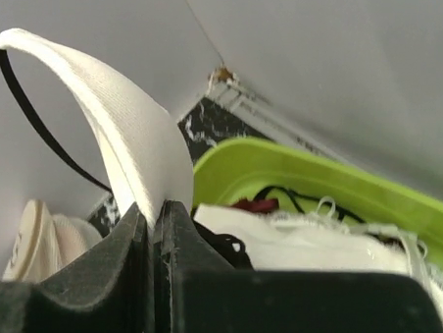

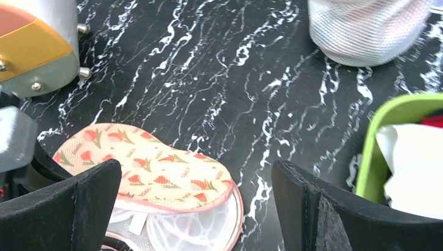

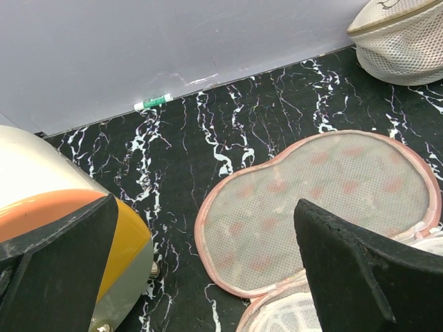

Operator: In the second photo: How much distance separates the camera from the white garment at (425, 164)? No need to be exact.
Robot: From the look of it, the white garment at (425, 164) is 28 centimetres from the camera.
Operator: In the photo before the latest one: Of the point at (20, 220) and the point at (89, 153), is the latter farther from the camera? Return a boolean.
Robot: True
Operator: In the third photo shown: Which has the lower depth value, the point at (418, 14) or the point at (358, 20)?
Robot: For the point at (418, 14) versus the point at (358, 20), closer to the camera is the point at (418, 14).
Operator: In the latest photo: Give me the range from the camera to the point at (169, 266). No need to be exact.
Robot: Looking through the camera, the point at (169, 266) is about 40 centimetres away.
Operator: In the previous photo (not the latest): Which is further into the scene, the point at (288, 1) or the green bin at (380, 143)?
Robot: Depth comparison of the point at (288, 1) and the green bin at (380, 143): the farther is the point at (288, 1).
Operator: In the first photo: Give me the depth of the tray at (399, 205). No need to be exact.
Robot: The camera sees the tray at (399, 205) at a depth of 45 centimetres.
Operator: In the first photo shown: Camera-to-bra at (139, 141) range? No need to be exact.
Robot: The depth of the bra at (139, 141) is 13 centimetres.
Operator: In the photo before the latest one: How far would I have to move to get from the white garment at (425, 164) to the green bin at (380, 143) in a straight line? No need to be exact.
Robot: Between the white garment at (425, 164) and the green bin at (380, 143), the distance is 5 centimetres.
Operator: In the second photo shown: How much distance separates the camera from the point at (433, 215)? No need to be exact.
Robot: The distance between the lens and the point at (433, 215) is 26 centimetres.
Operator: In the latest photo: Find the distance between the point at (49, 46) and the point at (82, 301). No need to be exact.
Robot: The direct distance between the point at (49, 46) and the point at (82, 301) works out to 53 centimetres.
